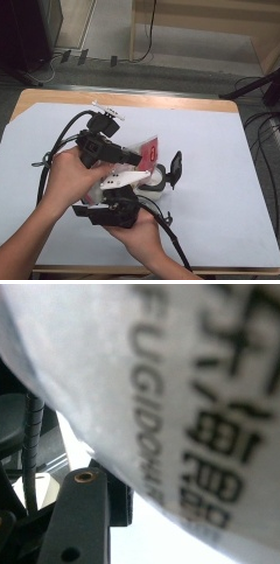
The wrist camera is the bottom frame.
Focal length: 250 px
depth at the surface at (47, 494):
1086 millimeters
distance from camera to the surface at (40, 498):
1082 millimeters
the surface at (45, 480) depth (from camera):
1148 millimeters
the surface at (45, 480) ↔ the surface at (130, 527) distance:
1026 millimeters
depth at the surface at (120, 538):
221 millimeters
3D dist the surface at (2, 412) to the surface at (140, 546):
186 millimeters
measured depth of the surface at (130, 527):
225 millimeters
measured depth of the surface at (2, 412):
259 millimeters
